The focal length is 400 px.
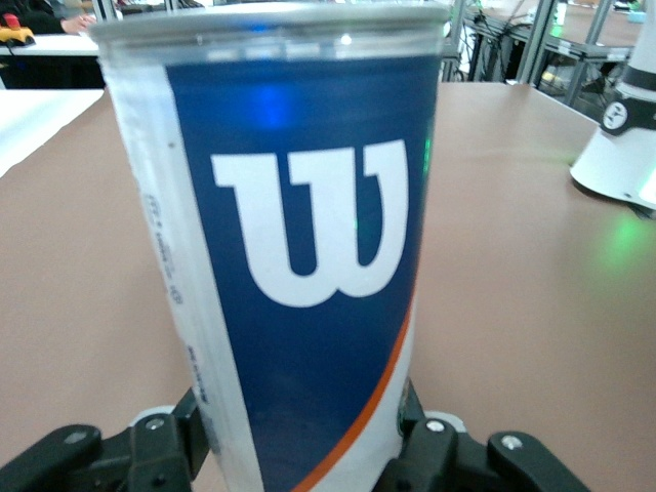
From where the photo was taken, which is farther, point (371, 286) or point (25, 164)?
point (25, 164)

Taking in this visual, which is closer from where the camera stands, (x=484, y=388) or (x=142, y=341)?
(x=484, y=388)

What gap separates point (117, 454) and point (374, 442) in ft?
0.227

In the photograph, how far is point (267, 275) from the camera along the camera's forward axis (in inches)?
3.10

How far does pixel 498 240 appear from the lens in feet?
1.714

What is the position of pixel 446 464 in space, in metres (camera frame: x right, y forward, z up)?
(0.028, 0.095, -0.051)

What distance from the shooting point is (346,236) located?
0.254 ft

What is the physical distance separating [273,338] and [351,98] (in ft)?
0.167

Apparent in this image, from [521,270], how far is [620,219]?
0.221m

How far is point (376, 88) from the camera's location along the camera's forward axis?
6.8 cm

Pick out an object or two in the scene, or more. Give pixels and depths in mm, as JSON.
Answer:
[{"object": "can", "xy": [296, 247], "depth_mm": 77}]

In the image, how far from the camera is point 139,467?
88 millimetres

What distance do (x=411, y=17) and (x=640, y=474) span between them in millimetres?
367

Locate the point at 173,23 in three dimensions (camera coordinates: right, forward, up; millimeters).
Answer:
(-24, 61, 35)

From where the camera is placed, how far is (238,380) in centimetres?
9.3

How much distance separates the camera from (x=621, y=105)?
0.559 m

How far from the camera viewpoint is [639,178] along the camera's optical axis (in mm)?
573

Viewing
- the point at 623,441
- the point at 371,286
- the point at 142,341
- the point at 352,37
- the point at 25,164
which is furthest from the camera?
the point at 25,164
